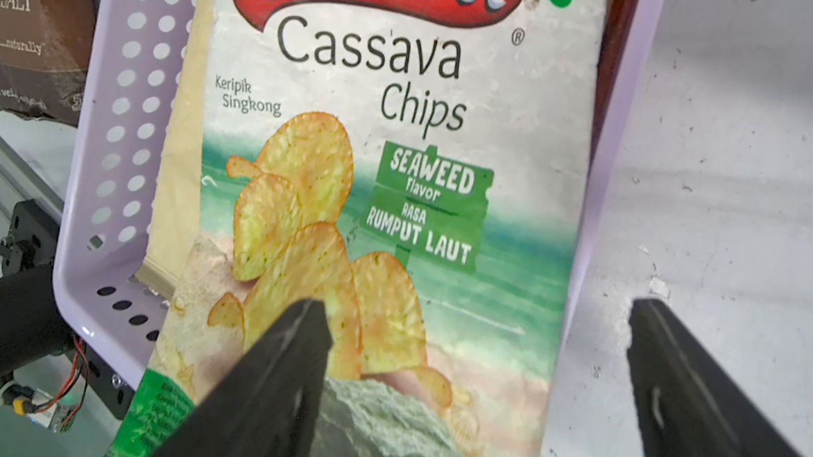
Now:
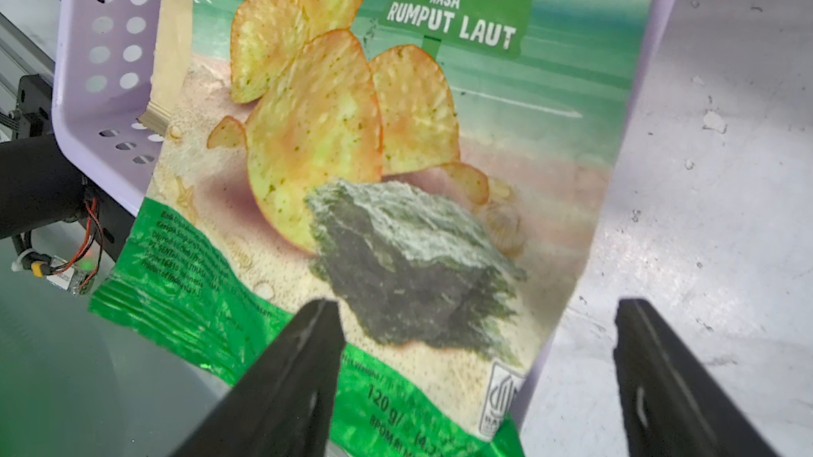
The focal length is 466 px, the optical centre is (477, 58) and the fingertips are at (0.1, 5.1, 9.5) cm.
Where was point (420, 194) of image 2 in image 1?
[393, 394]
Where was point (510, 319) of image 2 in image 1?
out of view
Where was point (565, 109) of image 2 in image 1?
[512, 326]
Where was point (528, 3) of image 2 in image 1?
[480, 225]
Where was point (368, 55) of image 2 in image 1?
[350, 255]
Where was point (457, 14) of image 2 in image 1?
[423, 229]
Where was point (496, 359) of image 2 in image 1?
out of view
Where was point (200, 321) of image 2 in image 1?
out of view
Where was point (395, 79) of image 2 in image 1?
[372, 283]
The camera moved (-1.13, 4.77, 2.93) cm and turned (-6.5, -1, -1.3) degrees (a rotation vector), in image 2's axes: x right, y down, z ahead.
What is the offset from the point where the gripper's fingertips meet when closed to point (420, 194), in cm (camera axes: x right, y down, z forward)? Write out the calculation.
Same point in image 1: (393, 394)
Lens distortion: small, but non-square pixels can throw off triangulation
Estimated depth ≈ 14.1 cm
Right of the camera ≈ -1.7 cm
Down from the camera ≈ 3.8 cm
Offset = (right, down, depth) − fingertips = (-1.7, 3.8, 14.1) − (0.1, 5.1, 9.5) = (-1.8, -1.3, 4.6) cm
Would the fingertips close on that exact spot? no
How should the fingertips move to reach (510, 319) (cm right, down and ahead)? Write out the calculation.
Same point in image 1: out of view, so can't triangulate
Estimated depth ≈ 12.7 cm
Right of the camera ≈ 0.9 cm
Down from the camera ≈ 6.6 cm
Offset = (right, down, depth) − fingertips = (0.9, 6.6, 12.7) − (0.1, 5.1, 9.5) = (0.8, 1.5, 3.2) cm
Would the fingertips close on that exact spot? no
